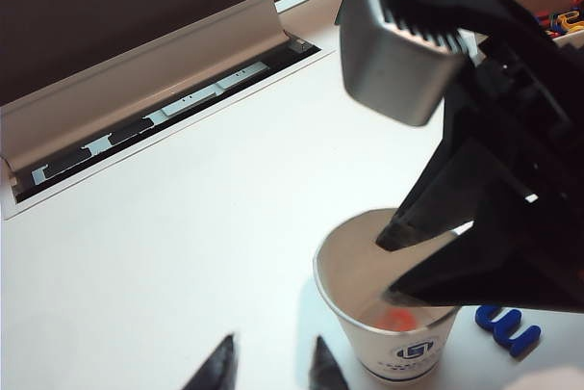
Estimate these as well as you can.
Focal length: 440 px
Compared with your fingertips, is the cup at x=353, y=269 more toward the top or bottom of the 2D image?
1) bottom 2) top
2)
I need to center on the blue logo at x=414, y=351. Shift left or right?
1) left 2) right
2)
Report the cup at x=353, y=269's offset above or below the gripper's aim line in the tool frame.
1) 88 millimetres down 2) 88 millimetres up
1)
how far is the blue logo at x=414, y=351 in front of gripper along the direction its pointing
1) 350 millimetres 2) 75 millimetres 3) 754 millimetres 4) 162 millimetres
2)
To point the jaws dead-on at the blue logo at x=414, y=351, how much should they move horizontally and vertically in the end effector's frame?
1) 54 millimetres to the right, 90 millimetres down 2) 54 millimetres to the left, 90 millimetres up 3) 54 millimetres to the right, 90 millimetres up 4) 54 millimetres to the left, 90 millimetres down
1)
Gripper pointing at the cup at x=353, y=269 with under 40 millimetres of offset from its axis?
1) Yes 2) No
2)
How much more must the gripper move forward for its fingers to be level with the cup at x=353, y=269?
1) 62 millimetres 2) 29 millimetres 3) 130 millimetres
3)
